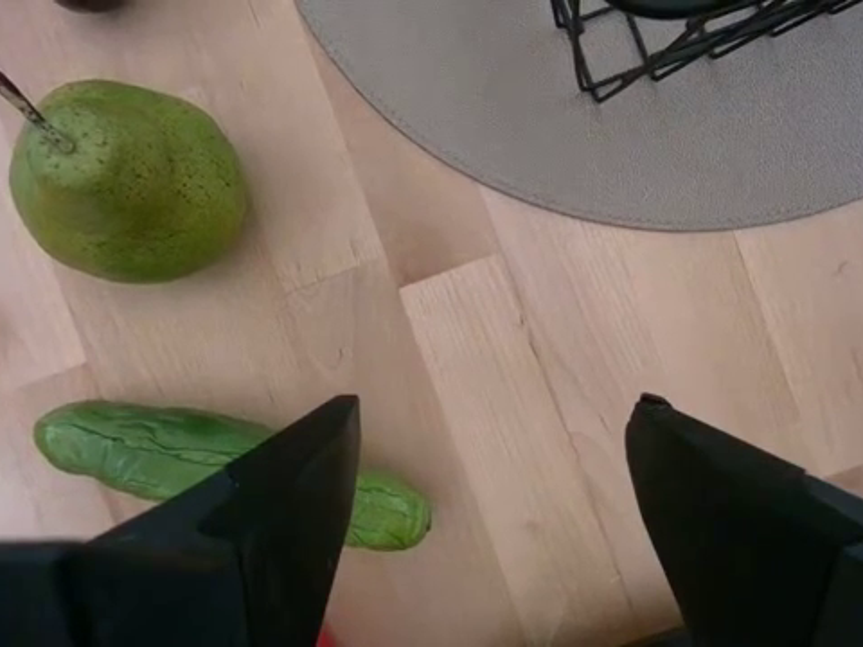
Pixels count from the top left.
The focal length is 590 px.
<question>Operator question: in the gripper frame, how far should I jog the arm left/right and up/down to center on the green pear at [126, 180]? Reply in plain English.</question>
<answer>Move the gripper 4.2 inches left and 1.4 inches up.</answer>
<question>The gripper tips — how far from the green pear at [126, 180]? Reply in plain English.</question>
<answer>5.5 inches, roughly.</answer>
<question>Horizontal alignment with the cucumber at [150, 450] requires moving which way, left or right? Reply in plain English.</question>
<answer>I'd say left.</answer>
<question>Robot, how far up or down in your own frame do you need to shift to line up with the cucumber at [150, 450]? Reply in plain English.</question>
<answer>Go 2.5 inches down.</answer>
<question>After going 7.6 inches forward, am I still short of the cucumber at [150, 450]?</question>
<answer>No.</answer>
